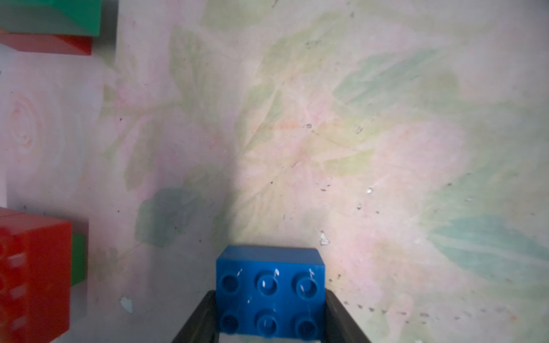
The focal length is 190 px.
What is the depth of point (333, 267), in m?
0.096
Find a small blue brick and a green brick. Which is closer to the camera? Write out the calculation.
Small blue brick: at (269, 291), depth ≈ 8.1 cm
Green brick: at (79, 238), depth ≈ 12.4 cm
Depths: 8.1 < 12.4
Closer: small blue brick
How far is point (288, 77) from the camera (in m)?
0.094
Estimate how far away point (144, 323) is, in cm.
12.1
